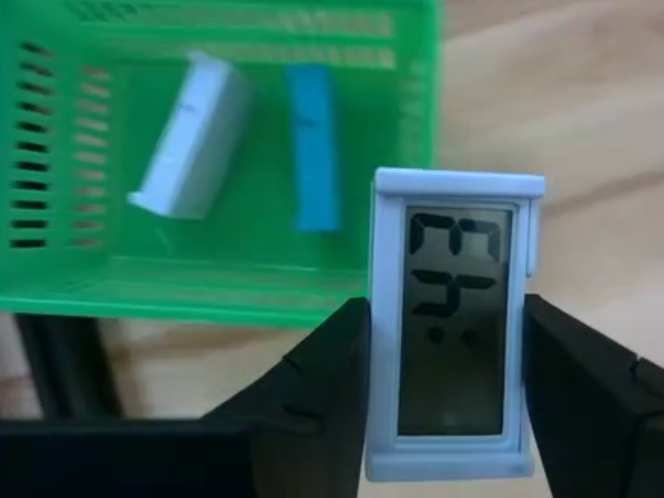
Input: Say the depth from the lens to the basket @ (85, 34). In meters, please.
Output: about 0.189 m
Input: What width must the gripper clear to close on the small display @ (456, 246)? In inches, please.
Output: about 0.8 in
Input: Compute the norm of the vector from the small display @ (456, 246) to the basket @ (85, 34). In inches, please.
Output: about 7.1 in
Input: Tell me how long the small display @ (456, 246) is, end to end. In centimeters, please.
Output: about 4.3 cm
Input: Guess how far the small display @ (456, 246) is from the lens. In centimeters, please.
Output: about 9.4 cm
